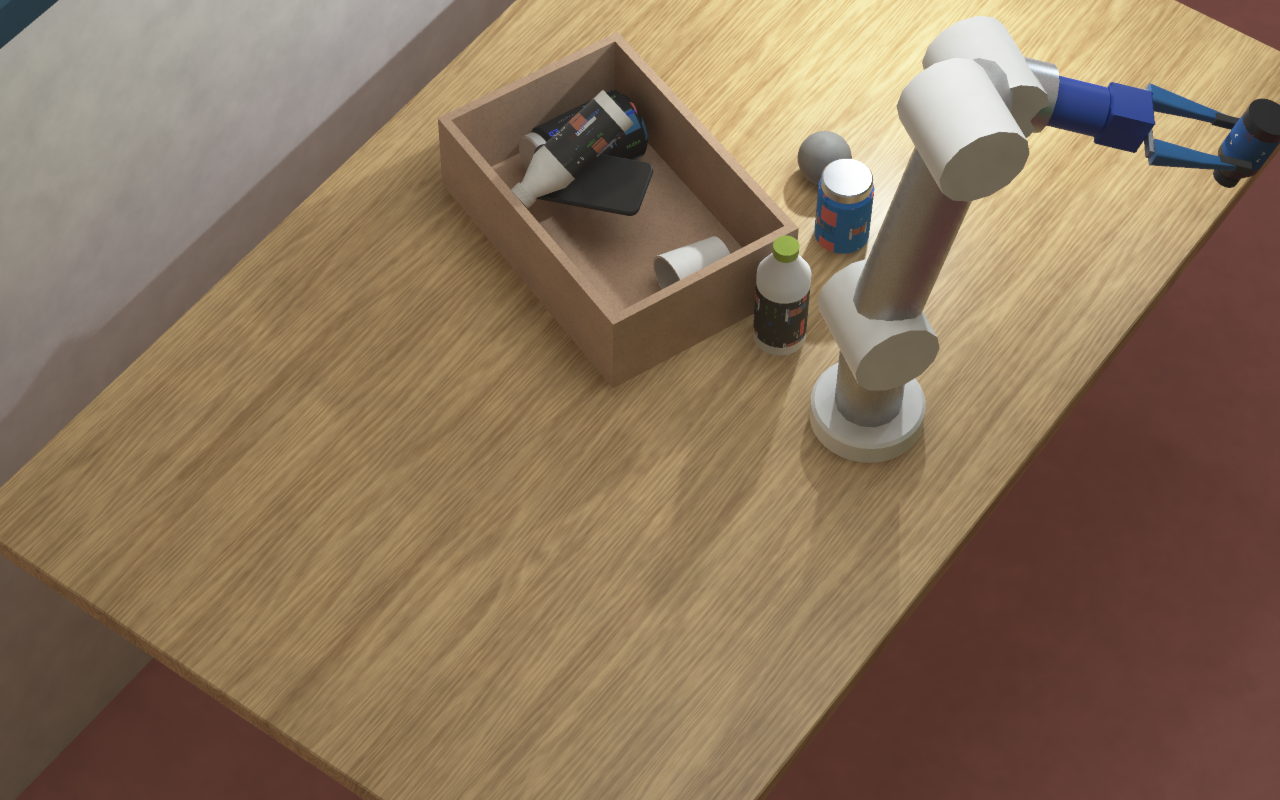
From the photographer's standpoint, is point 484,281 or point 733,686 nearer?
point 733,686

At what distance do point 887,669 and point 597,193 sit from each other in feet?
3.38

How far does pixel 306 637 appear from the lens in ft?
10.14

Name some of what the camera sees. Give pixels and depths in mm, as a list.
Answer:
- ball (821, 153): 3440 mm

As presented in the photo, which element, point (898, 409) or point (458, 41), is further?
point (458, 41)

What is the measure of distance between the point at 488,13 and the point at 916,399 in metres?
1.03

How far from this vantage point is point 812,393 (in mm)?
3256

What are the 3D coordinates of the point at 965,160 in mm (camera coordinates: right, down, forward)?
(330, -243, 2865)

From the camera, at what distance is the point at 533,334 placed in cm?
334.5

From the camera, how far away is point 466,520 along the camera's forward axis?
3184 mm

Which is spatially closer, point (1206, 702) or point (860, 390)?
point (860, 390)

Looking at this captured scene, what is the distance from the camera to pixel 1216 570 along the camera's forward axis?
415.8 cm

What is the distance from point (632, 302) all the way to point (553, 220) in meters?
0.16

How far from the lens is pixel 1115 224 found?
3456mm

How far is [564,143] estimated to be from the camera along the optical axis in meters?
3.32

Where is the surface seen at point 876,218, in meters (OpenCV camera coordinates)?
(0.290, -0.222, 3.459)

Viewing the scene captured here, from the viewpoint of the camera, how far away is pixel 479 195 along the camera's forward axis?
11.117 feet

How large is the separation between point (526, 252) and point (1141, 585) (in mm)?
1265
